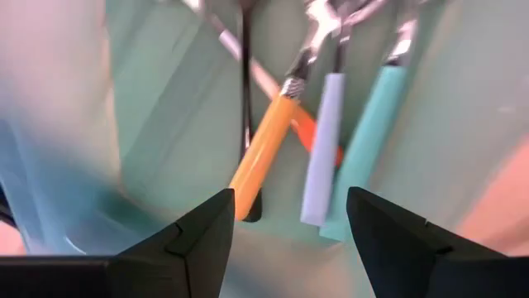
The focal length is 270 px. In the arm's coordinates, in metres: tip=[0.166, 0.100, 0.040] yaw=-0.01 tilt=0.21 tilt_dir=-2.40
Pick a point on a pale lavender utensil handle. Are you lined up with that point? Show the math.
Pale lavender utensil handle: pixel (320, 172)
Going straight down, the gripper lands at: (298, 141)
Error right in the picture ≈ 0.013 m
Error up in the picture ≈ -0.010 m
Picture right, in the arm's axes = (cos(yaw), sin(yaw)) = (cos(-0.01), sin(-0.01)) = (1.000, -0.010)
Picture up, in the arm's axes = (-sin(yaw), cos(yaw)) = (0.010, 1.000)
Move = error right · picture right + error up · picture up = 0.013 · (1.000, -0.010) + (-0.010) · (0.010, 1.000) = (0.013, -0.010) m
New position = tip + move = (0.166, 0.100) + (0.013, -0.010) = (0.179, 0.090) m
Distance to move = √(0.013² + (-0.010)²) = 0.016 m
Lined up (within 0.02 m)? 0.016 < 0.02, so yes
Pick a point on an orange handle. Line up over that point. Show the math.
Orange handle: pixel (254, 165)
Going straight down, the gripper lands at: (298, 141)
Error right in the picture ≈ -0.023 m
Error up in the picture ≈ -0.009 m
Picture right, in the arm's axes = (cos(yaw), sin(yaw)) = (cos(-0.01), sin(-0.01)) = (1.000, -0.010)
Picture up, in the arm's axes = (-sin(yaw), cos(yaw)) = (0.010, 1.000)
Move = error right · picture right + error up · picture up = -0.023 · (1.000, -0.010) + (-0.009) · (0.010, 1.000) = (-0.023, -0.009) m
New position = tip + move = (0.166, 0.100) + (-0.023, -0.009) = (0.143, 0.091) m
Distance to move = √((-0.023)² + (-0.009)²) = 0.025 m
Already lined up (within 0.02 m)? 0.025 ≥ 0.02, so no
